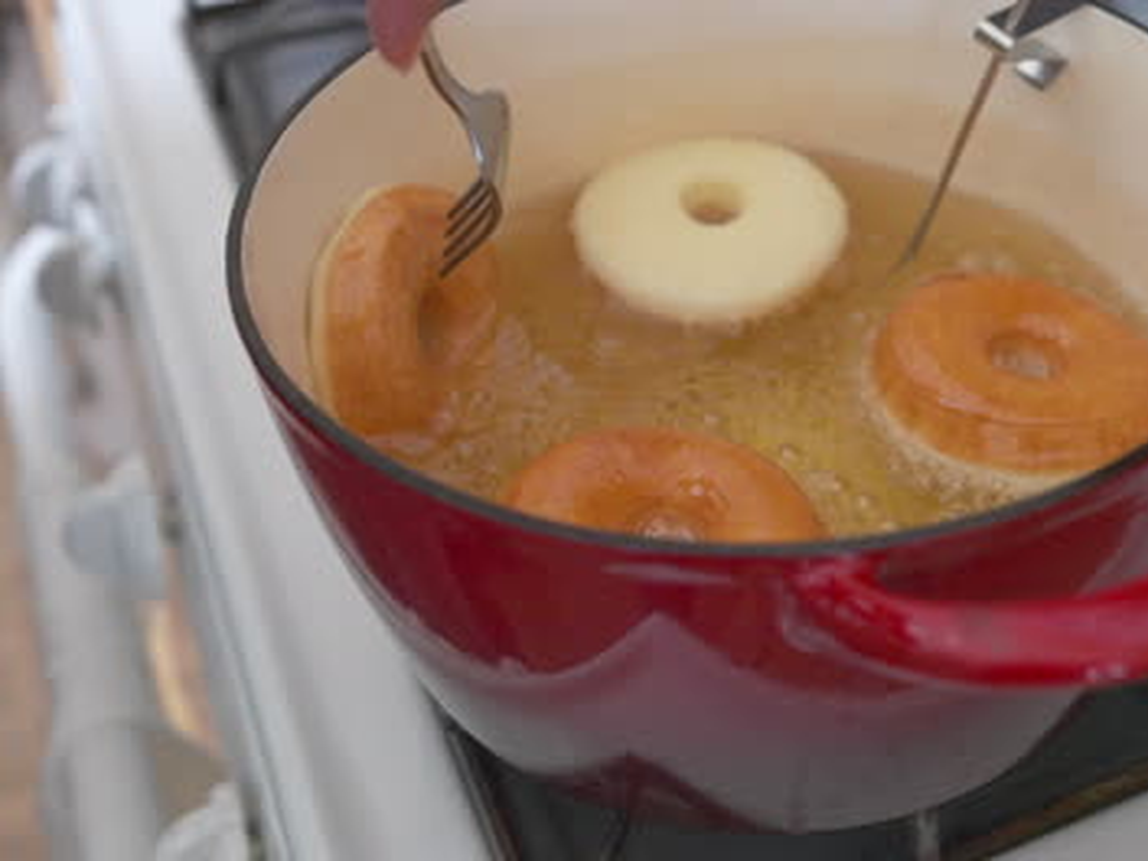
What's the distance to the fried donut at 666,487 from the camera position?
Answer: Roughly 56.0 centimetres
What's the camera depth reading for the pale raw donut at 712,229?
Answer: Roughly 69.5 centimetres
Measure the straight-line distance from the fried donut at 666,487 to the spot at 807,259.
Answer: Roughly 15.6 centimetres
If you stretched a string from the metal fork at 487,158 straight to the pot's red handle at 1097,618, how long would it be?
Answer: Roughly 26.9 centimetres
